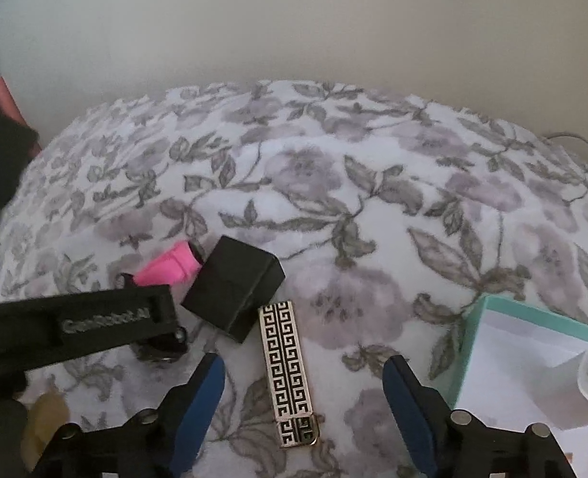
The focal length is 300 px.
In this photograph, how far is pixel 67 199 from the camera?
0.317m

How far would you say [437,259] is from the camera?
17.9cm

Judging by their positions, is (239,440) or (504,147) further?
(504,147)

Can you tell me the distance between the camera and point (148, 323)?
4.00 inches

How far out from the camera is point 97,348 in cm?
7.6

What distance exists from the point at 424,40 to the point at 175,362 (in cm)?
42.1

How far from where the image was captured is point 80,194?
0.314 metres

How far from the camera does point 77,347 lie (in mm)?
68

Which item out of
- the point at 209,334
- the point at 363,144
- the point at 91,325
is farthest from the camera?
the point at 363,144

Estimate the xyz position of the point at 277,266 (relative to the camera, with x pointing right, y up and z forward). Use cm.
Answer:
(-1.0, -1.6, 17.0)

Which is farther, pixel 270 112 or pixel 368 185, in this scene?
pixel 270 112

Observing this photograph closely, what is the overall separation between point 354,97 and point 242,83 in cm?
18.1

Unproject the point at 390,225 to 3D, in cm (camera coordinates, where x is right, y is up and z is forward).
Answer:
(6.7, 1.1, 20.1)

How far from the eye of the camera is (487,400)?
117 millimetres

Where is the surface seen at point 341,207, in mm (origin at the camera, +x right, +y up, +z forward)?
(35, 24, 217)

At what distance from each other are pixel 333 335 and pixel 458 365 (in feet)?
0.247

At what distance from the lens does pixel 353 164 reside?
0.243 meters

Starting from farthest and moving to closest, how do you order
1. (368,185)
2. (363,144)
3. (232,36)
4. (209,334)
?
(232,36) → (363,144) → (368,185) → (209,334)

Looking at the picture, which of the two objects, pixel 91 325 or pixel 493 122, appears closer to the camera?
pixel 91 325

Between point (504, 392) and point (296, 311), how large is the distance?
0.444ft

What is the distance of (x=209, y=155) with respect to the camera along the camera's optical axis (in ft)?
0.954

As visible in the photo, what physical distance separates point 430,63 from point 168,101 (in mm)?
398
